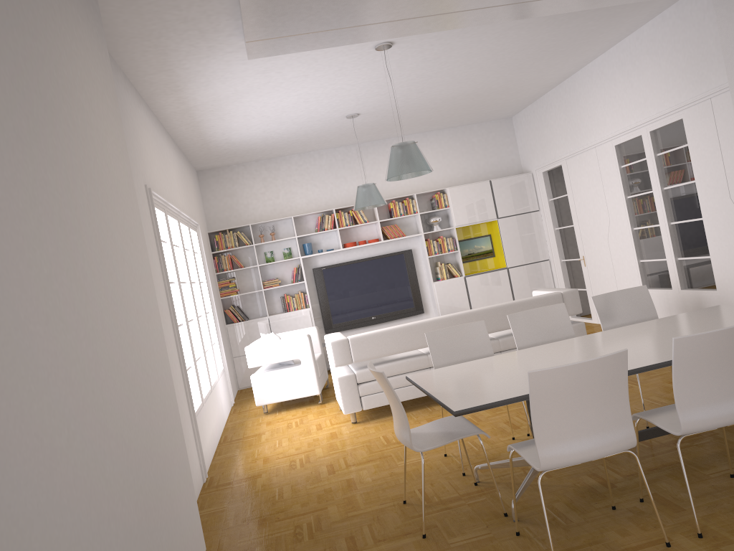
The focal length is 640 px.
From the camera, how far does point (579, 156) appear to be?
8914 millimetres

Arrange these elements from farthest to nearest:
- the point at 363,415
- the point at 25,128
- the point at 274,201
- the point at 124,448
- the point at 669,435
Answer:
1. the point at 274,201
2. the point at 363,415
3. the point at 669,435
4. the point at 124,448
5. the point at 25,128

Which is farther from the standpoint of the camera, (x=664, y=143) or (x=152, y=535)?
(x=664, y=143)

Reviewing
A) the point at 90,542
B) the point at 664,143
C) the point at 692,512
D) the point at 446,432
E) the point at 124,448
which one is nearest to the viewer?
the point at 90,542

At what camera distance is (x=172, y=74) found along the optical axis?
18.5 feet

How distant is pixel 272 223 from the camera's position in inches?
402

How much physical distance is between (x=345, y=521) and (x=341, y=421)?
102 inches

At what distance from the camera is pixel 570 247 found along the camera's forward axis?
1042 centimetres

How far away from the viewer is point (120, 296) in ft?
9.96

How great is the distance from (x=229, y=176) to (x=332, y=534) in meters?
7.42

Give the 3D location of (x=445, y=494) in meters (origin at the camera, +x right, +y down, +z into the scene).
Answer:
(0.49, 1.46, 4.01)

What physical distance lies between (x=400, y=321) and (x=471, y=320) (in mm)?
4129

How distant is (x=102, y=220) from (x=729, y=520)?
3274 millimetres

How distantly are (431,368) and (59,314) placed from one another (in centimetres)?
458

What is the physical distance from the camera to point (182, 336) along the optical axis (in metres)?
5.97

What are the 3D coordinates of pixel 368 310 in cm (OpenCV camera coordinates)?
(2, 78, 1030)

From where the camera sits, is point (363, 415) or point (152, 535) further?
point (363, 415)

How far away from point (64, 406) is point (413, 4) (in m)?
3.77

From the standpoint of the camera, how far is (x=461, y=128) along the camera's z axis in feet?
35.4

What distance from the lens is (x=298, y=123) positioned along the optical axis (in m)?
8.35

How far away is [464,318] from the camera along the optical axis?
6.37 metres

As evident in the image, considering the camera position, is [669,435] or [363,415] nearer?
[669,435]

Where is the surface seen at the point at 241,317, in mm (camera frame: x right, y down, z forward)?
(-1954, 858, 9874)
